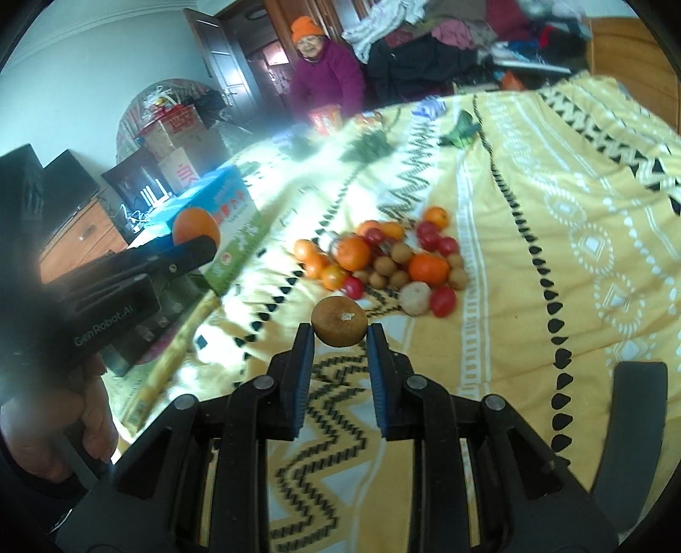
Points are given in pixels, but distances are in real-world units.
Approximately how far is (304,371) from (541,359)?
205 mm

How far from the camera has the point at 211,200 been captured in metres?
0.36

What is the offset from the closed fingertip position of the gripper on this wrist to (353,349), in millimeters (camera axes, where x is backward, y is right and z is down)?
(-120, 16, 41)

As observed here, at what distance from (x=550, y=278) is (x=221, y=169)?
505 millimetres

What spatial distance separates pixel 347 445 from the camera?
0.17 m

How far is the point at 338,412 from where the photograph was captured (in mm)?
202

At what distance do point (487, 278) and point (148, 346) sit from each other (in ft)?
1.42

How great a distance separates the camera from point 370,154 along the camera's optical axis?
0.59m

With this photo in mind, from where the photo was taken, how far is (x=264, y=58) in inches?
102.53

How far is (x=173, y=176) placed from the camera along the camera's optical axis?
60.73 inches

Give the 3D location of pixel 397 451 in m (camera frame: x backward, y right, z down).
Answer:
(-0.162, 0.047, 0.139)

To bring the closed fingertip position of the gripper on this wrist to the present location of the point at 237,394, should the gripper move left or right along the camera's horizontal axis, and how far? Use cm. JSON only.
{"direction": "left", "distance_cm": 3.2}

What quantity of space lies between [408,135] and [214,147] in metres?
1.61

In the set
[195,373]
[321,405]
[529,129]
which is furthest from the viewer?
[529,129]

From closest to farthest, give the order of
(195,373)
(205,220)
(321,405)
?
(205,220) → (321,405) → (195,373)

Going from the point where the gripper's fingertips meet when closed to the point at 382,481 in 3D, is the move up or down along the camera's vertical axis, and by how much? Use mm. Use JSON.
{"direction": "down", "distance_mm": 120}

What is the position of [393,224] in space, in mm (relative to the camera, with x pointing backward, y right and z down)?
(-337, 76, -61)

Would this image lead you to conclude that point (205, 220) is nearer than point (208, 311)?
Yes

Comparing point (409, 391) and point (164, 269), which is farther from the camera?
point (164, 269)

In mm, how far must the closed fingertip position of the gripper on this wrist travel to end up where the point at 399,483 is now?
129

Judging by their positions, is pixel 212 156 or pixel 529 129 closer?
pixel 529 129

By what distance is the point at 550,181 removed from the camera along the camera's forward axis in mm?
320

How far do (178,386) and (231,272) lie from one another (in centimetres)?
20.7

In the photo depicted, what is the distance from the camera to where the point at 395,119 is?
0.86 m

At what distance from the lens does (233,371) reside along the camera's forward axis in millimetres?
267

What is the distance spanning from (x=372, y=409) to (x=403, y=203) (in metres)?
0.33

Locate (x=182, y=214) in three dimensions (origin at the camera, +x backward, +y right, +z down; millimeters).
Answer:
(-158, -108, -39)
